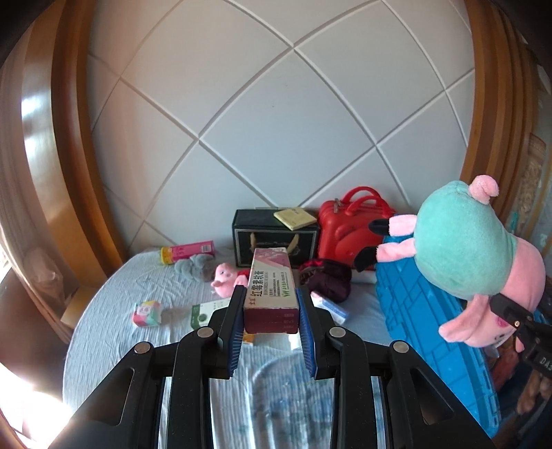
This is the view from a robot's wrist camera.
> Estimate how far from the lens the small pastel packet seen at (147, 313) is. Measure in cm. Number only.
53.0
> Where in the image can you see a grey cloth?
(193, 268)
> What distance separates the dark red pouch seen at (328, 278) from the point at (139, 272)? Measure in cm. Number only.
70.2
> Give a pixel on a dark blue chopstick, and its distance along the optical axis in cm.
not in view
